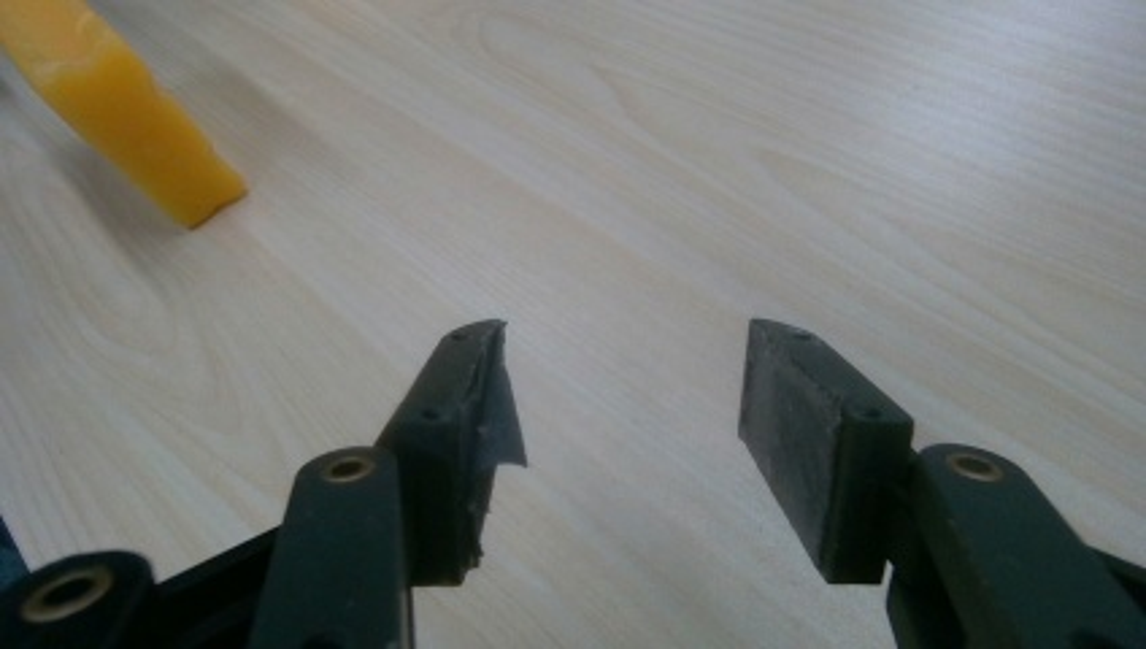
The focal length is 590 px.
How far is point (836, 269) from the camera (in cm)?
19.2
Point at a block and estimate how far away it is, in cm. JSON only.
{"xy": [122, 114], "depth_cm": 18.8}
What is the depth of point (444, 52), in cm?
26.8
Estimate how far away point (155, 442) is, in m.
0.181
